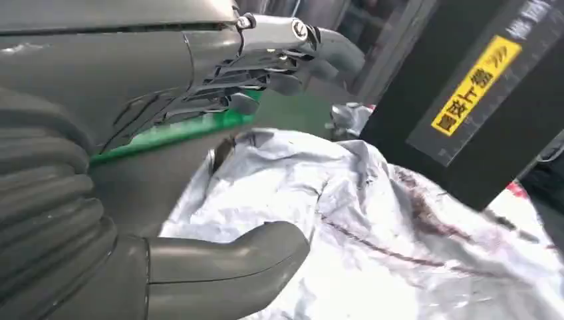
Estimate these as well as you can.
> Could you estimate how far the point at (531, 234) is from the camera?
344 millimeters.
